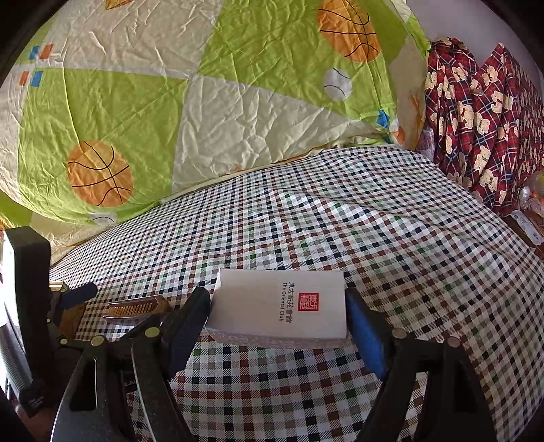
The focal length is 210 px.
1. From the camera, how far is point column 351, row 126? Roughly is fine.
Maybe 14 in.
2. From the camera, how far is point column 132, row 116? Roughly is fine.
Maybe 10 in.
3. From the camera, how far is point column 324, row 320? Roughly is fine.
Maybe 4 in.
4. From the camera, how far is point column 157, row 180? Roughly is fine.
Maybe 13 in.
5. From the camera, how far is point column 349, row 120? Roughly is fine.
Maybe 13 in.
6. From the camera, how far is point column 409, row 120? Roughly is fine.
Maybe 14 in.
